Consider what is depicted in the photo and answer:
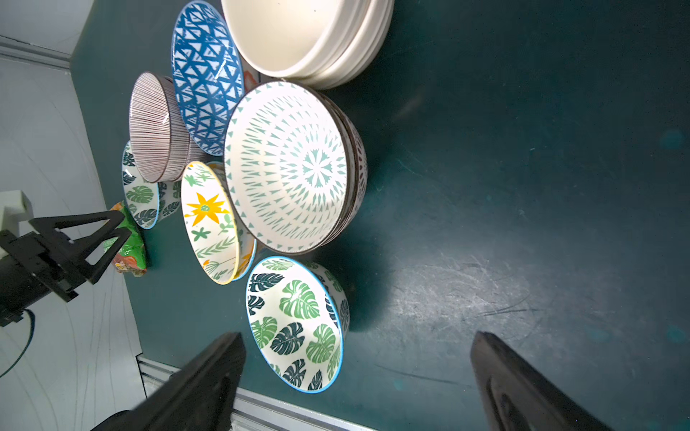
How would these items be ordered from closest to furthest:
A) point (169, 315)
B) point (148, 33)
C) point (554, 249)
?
1. point (554, 249)
2. point (148, 33)
3. point (169, 315)

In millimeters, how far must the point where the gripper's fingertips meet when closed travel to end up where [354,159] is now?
105

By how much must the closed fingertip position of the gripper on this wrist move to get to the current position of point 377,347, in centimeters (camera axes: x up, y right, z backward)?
(-7.8, 2.8, -15.0)

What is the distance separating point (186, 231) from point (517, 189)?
1.531 ft

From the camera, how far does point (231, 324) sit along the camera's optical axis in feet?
1.232

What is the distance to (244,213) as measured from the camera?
0.660 feet

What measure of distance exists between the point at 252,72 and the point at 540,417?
0.239m

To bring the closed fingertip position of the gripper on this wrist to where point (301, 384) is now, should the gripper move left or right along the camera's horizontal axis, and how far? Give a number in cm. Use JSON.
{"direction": "left", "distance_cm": 4.5}

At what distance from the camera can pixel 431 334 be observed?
21.5 cm

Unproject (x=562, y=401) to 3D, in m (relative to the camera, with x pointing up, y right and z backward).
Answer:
(-0.046, 0.056, -0.063)

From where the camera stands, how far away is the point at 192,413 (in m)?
0.071

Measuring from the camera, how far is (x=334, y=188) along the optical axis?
0.216 m

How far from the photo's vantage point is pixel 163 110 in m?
0.311

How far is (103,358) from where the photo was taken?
1.922 feet

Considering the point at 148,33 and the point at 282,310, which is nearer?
the point at 282,310

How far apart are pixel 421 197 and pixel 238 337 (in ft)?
0.529

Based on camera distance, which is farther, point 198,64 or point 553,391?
point 198,64

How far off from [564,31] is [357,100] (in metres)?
0.146

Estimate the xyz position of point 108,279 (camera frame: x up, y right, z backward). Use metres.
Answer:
(-0.160, -0.607, -0.609)

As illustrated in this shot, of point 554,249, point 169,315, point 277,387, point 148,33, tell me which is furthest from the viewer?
point 169,315

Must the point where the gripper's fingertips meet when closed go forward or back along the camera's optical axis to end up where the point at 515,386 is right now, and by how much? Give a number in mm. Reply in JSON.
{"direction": "back", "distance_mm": 23}

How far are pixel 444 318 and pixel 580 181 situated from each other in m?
0.133

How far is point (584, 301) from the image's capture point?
0.159m

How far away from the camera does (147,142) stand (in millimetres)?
311

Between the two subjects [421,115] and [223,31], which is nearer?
[421,115]

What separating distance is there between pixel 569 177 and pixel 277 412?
0.422 metres

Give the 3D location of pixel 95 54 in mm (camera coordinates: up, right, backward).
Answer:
(312, -544, -516)
